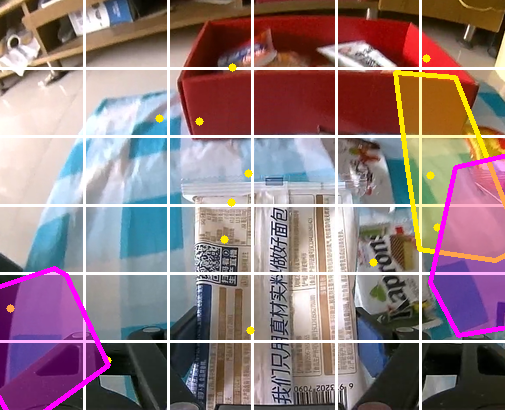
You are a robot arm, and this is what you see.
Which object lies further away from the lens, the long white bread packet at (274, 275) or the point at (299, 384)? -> The long white bread packet at (274, 275)
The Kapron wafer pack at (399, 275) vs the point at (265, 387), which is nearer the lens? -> The point at (265, 387)
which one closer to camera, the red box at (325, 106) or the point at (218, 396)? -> The point at (218, 396)
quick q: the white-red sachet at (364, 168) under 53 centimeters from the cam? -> Yes
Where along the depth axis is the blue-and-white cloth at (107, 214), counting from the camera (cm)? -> 27.2 centimeters
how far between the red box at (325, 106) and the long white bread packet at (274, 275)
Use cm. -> 19.5 centimeters
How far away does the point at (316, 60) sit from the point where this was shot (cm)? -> 40.5 centimeters
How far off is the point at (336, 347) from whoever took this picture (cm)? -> 12.6 centimeters
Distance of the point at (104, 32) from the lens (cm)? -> 88.4 centimeters
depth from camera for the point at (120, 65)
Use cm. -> 94.9 centimeters
